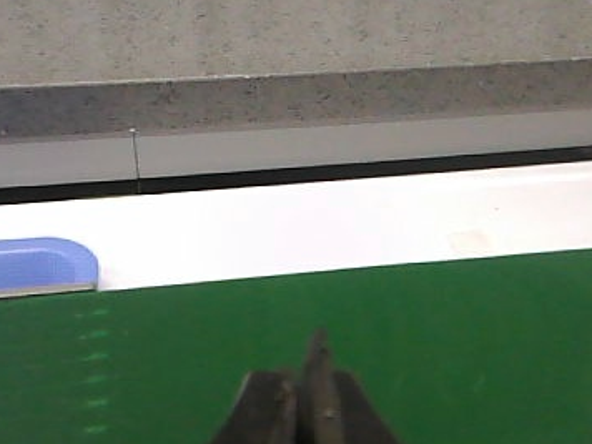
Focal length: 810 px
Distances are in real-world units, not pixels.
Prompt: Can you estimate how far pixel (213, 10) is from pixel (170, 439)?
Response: about 38.8 cm

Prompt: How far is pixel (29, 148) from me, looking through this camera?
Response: about 57.9 cm

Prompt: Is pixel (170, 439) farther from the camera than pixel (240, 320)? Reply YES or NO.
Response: NO

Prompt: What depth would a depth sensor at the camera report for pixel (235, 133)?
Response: about 59.4 cm

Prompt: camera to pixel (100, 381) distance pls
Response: about 37.5 cm

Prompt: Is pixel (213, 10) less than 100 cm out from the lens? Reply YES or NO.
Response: YES

